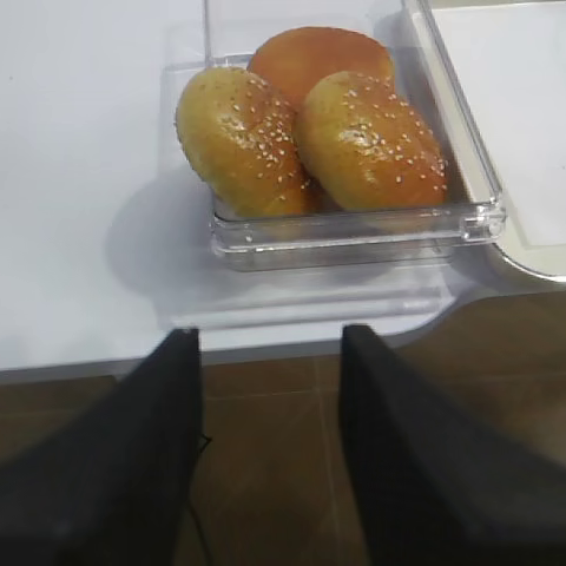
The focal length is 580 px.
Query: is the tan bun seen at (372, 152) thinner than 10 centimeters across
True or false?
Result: True
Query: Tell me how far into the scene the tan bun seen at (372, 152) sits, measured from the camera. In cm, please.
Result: 25
